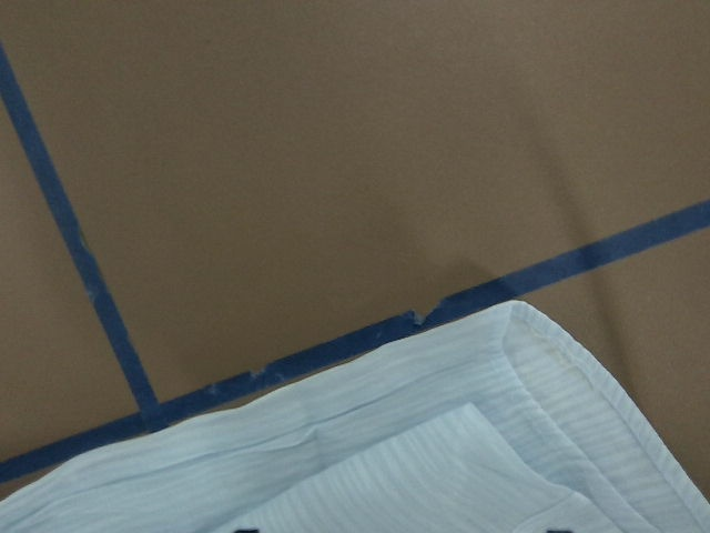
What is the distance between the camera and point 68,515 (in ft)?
0.731

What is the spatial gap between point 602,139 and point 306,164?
11.3 centimetres

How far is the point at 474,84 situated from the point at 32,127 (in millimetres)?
186

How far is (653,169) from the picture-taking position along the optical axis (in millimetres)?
189

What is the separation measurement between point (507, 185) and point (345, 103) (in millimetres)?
70

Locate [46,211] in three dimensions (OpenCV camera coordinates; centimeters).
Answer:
(-13.3, -2.3, 22.0)

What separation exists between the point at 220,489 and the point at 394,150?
15.8 centimetres

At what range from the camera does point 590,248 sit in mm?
195

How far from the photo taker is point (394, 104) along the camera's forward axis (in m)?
0.198

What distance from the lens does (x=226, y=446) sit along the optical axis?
8.43 inches

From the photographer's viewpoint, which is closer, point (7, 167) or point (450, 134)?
point (450, 134)

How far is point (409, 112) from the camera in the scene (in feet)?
0.650

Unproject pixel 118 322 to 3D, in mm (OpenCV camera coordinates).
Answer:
(-103, 25, 221)

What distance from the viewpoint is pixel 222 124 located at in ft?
0.679

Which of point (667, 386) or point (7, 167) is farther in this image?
point (7, 167)

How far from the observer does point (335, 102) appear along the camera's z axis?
0.656ft

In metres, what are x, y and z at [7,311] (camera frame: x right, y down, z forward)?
(-0.153, 0.020, 0.224)

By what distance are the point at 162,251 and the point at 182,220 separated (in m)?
0.016

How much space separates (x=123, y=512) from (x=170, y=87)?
182 millimetres

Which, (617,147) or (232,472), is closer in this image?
(617,147)

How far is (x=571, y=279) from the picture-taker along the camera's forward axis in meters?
0.197
